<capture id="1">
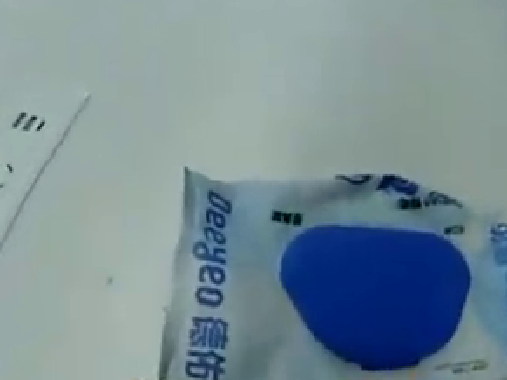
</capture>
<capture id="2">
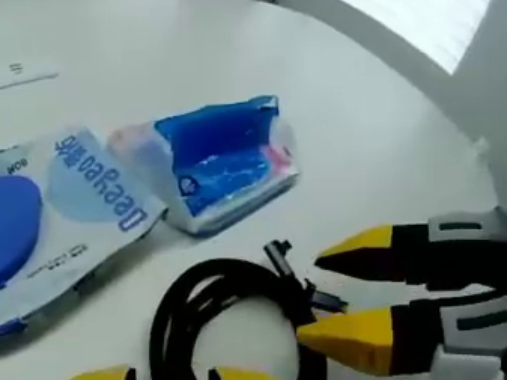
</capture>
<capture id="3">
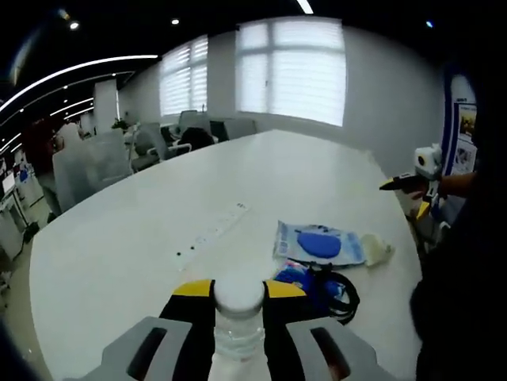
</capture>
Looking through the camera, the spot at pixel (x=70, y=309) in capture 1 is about 0.182 m away.
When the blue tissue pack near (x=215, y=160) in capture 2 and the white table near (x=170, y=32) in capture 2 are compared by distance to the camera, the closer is the blue tissue pack.
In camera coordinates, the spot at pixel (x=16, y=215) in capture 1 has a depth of 0.206 m.
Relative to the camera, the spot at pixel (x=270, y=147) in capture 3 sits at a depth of 1.049 m.
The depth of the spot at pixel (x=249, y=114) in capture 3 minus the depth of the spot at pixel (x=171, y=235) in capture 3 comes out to 2.092 m.
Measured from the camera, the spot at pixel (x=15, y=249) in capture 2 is 0.133 m away.
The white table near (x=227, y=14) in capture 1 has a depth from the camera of 0.294 m.
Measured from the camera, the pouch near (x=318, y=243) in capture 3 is 0.352 m away.
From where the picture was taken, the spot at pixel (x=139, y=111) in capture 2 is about 0.269 m away.
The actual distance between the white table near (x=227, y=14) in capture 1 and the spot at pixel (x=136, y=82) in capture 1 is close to 0.103 m.
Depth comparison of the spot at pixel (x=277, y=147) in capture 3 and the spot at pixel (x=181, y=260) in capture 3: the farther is the spot at pixel (x=277, y=147) in capture 3.
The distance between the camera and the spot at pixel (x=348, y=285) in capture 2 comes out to 0.230 m.
